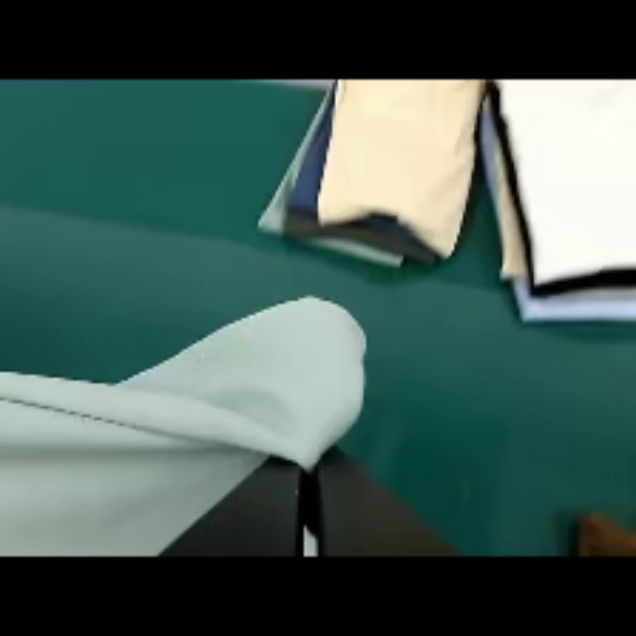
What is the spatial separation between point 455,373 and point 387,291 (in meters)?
0.131

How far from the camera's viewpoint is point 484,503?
63.8cm

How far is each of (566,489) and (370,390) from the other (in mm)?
215

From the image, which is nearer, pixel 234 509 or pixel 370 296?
pixel 234 509

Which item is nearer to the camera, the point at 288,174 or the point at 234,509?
the point at 234,509

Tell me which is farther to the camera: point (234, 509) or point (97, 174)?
point (97, 174)

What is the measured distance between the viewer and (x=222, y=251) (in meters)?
0.818

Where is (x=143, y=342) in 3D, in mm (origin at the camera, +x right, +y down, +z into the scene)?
(-154, -13, 753)

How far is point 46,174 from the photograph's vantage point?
907mm

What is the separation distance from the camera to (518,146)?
2.633ft

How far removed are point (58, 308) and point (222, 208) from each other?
246 millimetres

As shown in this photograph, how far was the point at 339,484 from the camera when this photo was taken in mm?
134

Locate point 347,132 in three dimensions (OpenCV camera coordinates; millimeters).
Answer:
(91, -280, 823)

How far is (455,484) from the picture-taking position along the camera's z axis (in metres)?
0.650

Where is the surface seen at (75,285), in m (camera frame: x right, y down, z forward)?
(-0.248, -0.084, 0.802)

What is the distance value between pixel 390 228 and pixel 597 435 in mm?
334

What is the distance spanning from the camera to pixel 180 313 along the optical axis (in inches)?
30.34

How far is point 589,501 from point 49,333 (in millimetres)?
609

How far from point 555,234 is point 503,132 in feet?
0.575

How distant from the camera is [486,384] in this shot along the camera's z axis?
2.301 ft

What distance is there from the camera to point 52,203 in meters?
0.878
